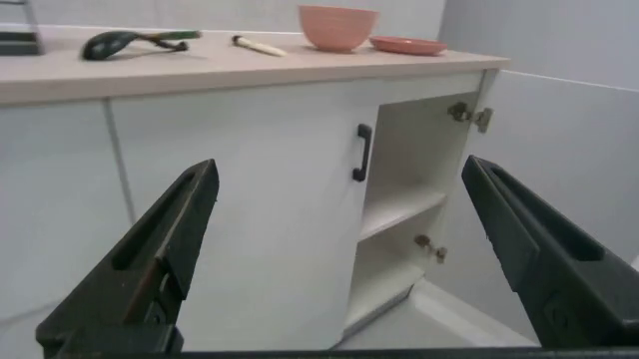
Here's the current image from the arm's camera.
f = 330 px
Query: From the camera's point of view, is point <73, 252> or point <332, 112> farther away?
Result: Point <332, 112>
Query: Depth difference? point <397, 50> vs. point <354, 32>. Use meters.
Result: 0.100 m
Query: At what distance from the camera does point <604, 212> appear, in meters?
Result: 0.694 m
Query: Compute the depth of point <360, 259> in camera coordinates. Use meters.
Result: 1.065 m
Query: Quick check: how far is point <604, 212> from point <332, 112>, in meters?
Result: 0.648 m
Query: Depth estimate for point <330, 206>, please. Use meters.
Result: 0.576 m
